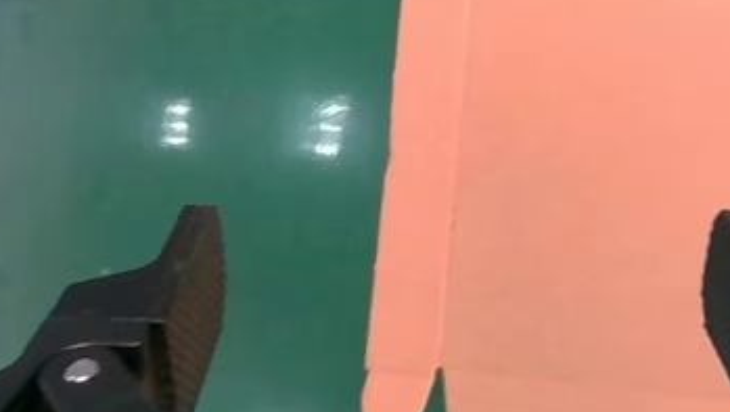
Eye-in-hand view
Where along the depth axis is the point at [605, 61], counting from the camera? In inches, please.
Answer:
18.7 in.
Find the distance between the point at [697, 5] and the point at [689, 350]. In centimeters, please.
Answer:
16.7 cm.
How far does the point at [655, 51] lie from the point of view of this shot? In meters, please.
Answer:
0.450 m.
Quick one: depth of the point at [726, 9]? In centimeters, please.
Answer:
42.3 cm.
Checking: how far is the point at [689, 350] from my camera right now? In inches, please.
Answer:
16.3 in.
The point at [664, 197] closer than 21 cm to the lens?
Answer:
No.
